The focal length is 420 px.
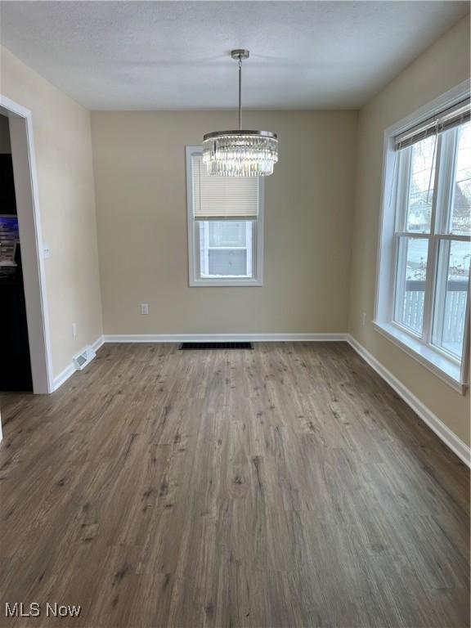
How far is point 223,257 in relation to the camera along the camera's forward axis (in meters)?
5.08

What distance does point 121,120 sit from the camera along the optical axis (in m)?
4.72

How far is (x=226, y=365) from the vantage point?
4.36 metres

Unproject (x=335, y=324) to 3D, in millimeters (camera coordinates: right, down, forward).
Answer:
(1225, 125, 5176)

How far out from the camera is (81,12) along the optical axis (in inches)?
94.6

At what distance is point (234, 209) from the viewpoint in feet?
16.0

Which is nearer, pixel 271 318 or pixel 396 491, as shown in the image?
pixel 396 491

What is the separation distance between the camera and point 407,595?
164 centimetres

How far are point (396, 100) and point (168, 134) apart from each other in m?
2.41

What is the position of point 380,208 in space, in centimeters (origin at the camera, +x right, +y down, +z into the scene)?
(137, -99, 400)

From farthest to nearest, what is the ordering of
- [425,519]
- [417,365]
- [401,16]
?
[417,365], [401,16], [425,519]

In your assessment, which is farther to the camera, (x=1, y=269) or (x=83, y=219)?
(x=83, y=219)

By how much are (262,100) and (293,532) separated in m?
3.96

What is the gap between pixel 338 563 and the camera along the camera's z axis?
1.79m

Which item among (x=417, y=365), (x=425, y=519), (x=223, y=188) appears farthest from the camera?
(x=223, y=188)

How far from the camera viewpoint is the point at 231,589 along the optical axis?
66.1 inches

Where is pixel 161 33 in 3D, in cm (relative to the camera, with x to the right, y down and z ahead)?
(-47, -178, 268)

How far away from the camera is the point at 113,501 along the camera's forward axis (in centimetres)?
221

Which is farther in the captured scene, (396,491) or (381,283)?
(381,283)

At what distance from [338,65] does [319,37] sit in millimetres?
596

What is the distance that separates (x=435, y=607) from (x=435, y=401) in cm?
157

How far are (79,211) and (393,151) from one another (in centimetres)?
313

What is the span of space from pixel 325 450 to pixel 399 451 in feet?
1.51
